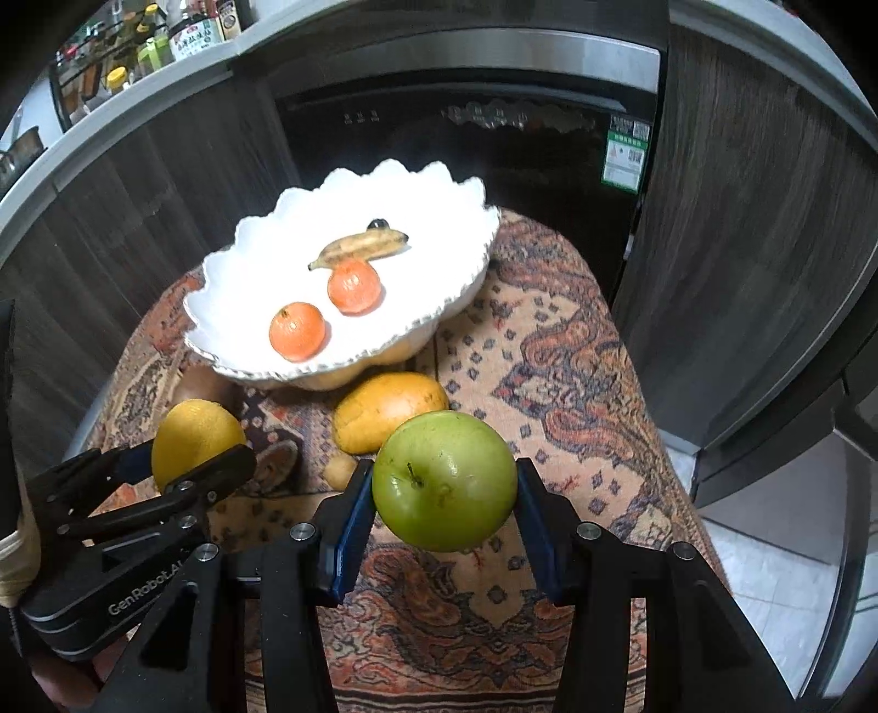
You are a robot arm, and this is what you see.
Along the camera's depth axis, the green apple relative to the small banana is closer.
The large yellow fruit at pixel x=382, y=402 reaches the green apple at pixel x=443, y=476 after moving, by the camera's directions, 36 millimetres to the right, 13 millimetres down and 106 millimetres back.
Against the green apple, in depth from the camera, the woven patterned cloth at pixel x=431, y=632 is farther.
